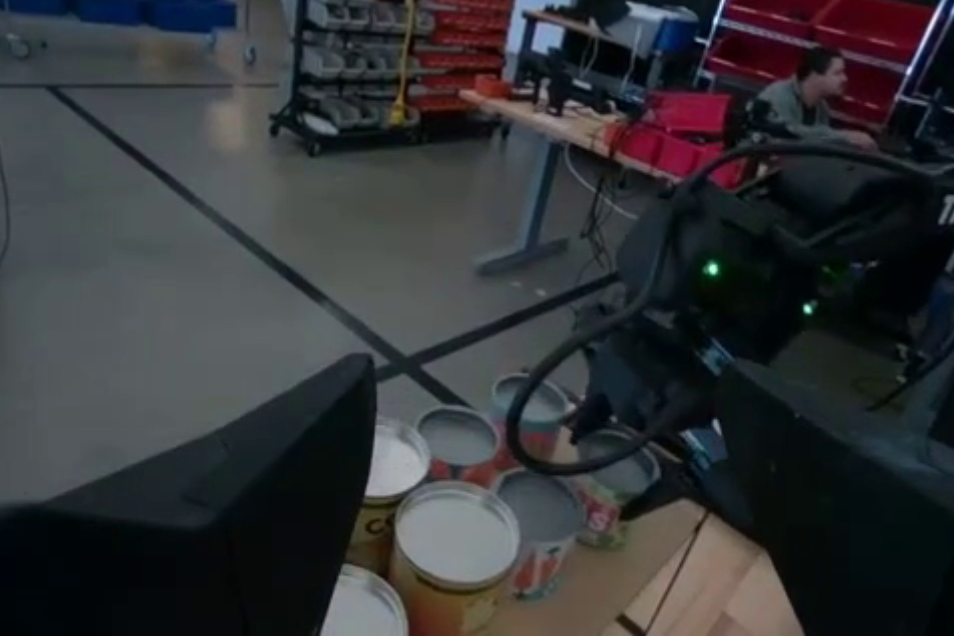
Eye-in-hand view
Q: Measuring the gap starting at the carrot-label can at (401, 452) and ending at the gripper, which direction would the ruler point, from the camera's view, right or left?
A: right
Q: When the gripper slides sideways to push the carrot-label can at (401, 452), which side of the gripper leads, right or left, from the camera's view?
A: left
